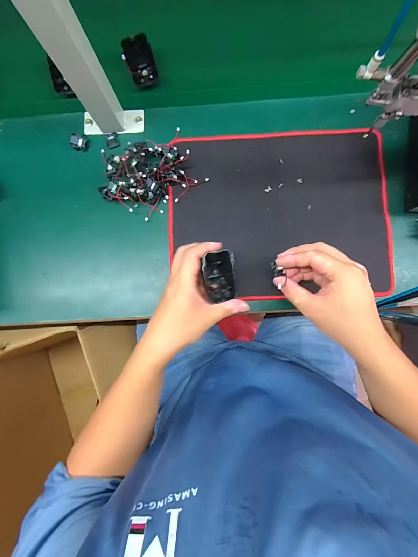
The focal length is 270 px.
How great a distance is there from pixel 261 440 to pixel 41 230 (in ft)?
1.438

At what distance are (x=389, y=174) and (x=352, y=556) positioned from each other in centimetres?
47.6

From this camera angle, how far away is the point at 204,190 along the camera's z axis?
0.435m

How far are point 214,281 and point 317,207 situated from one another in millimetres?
205

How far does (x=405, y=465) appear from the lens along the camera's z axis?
244mm

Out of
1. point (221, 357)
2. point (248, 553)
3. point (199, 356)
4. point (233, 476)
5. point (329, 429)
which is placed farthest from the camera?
point (199, 356)

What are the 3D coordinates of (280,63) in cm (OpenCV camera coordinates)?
(12.9, -38.8, 48.5)

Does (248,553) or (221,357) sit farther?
(221,357)

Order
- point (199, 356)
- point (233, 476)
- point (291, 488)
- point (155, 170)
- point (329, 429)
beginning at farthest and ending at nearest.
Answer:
1. point (199, 356)
2. point (155, 170)
3. point (329, 429)
4. point (233, 476)
5. point (291, 488)

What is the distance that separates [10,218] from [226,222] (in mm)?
347

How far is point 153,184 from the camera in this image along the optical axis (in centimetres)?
41.2

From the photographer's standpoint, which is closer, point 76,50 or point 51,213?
point 76,50

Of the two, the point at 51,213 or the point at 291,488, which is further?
the point at 51,213

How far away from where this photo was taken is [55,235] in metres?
0.438

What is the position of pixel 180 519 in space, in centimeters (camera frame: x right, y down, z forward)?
(-2.3, 18.9, 21.1)

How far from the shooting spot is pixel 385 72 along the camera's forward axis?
23.5 centimetres

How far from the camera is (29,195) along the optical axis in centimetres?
43.9

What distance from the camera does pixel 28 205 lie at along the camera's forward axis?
0.436 metres

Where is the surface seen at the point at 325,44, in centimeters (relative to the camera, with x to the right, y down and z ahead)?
(19.4, -39.1, 44.8)

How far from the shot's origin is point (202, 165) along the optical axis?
433 millimetres

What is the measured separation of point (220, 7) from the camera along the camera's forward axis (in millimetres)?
451

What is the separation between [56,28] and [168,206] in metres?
0.230

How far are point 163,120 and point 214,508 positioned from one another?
19.78 inches
